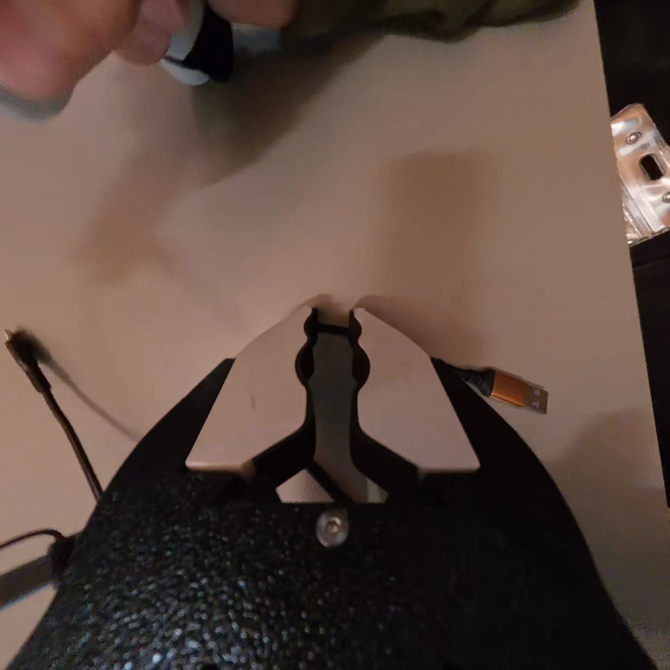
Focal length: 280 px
Q1. Depth comparison between point (508, 3) and point (268, 398): which is farther?
A. point (268, 398)
B. point (508, 3)
A1. B

Q2. Find the depth of point (198, 87).
A. 5 in
B. 11 in
A2. A

Q3. Camera distance of point (42, 200)?
A. 1 in
B. 6 in
C. 3 in
A3. B

Q4. Compute the depth of point (281, 404) in camera coordinates. Give it in inches.
A4. 3 in.

